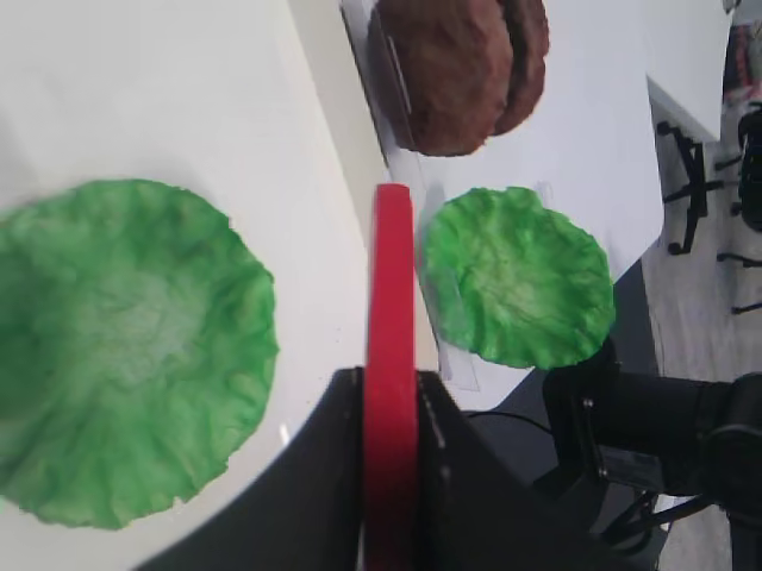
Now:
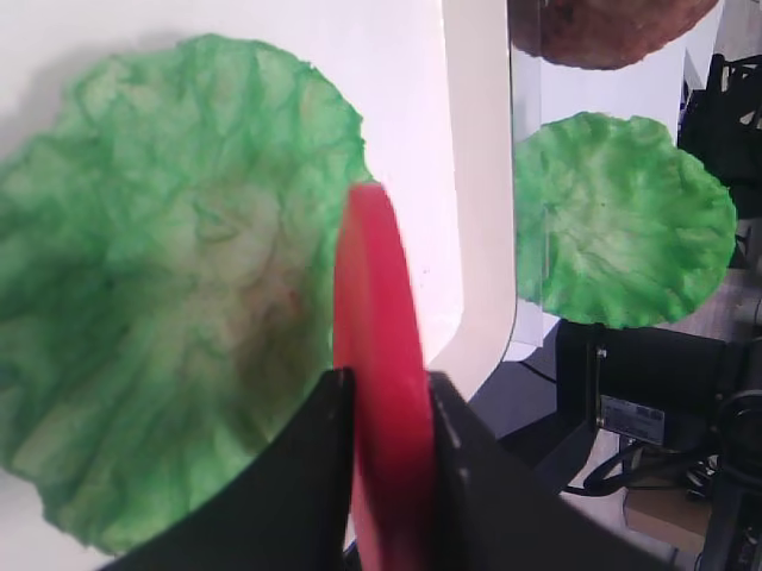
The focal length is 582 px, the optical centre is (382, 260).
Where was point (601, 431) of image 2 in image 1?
[611, 485]
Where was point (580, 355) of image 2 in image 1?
[566, 406]
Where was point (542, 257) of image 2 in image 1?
[471, 312]
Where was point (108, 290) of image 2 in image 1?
[34, 346]
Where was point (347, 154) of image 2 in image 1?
[225, 243]
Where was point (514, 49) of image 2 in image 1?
[399, 148]
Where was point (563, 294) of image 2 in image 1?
[499, 344]
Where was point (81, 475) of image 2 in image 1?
[17, 466]
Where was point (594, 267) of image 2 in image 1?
[515, 316]
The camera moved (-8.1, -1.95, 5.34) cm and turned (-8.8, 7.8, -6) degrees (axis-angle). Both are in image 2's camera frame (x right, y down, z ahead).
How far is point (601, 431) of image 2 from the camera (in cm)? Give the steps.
In image 1: (611, 485)
Lens distortion: small
Corrected for the turn = (611, 485) rotated by (8.8, -7.8, 6) degrees = (498, 397)
Parallax in x = 498 − 601 = -103 px
Pixels from centre = 498 − 382 = 116 px
Depth = (focal length × move right − pixels from centre × move ahead) ÷ parallax = (582 × (-8.1) − 116 × 5.34) ÷ (-103) = (-4714.2 − 619.44) ÷ (-103) = -5333.64 ÷ (-103) = 51.8 cm
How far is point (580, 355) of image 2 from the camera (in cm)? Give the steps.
In image 1: (566, 406)
Lens distortion: small
Corrected for the turn = (566, 406) rotated by (8.8, -7.8, 6) degrees = (468, 324)
Parallax in x = 468 − 580 = -112 px
Pixels from centre = 468 − 382 = 86 px
Depth = (focal length × move right − pixels from centre × move ahead) ÷ parallax = (582 × (-8.1) − 86 × 5.34) ÷ (-112) = (-4714.2 − 459.24) ÷ (-112) = -5173.44 ÷ (-112) = 46.2 cm
